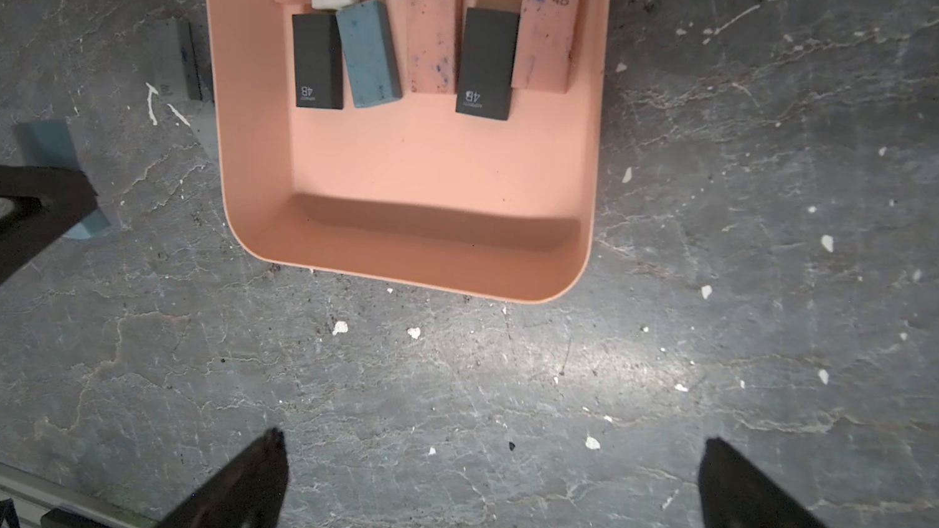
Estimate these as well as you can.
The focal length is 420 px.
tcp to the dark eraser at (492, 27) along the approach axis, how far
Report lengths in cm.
14.5cm.

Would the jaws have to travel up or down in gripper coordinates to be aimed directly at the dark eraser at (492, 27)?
Up.

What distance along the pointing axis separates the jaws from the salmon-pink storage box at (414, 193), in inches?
5.9in.

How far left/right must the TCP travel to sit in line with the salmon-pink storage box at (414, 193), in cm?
4.8cm left.

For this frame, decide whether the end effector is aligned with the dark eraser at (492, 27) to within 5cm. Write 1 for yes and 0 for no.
0

